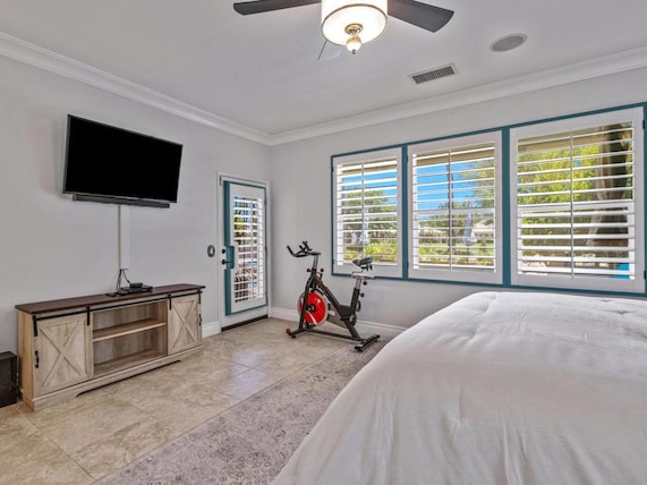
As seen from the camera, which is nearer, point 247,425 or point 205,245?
point 247,425

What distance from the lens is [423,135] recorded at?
4.22 meters

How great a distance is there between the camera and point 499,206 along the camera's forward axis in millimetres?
3729

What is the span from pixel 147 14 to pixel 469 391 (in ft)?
9.96

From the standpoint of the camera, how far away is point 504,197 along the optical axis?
371cm

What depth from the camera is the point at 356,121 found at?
15.3 feet

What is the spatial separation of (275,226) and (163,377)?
287cm

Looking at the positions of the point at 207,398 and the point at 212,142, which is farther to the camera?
the point at 212,142

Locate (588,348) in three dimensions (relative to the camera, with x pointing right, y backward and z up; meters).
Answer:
(0.96, -1.28, -0.38)

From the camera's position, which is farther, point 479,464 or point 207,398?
point 207,398

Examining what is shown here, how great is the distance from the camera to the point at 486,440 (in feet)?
3.17

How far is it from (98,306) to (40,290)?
544 mm

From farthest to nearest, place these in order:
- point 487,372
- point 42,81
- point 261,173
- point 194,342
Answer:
1. point 261,173
2. point 194,342
3. point 42,81
4. point 487,372

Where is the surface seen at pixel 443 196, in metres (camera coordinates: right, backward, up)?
(1.39, -4.04, 0.53)

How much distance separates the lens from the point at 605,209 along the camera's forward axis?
3259 mm

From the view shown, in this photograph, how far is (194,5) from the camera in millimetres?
2352

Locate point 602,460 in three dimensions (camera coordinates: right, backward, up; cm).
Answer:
(66, -84, -52)

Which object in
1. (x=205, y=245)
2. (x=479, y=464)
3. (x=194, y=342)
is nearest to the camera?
(x=479, y=464)

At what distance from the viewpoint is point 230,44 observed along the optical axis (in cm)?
283

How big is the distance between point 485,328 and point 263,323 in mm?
3983

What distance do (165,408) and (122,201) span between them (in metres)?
2.07

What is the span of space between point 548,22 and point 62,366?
4611 millimetres

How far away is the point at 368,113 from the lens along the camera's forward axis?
4.50 metres
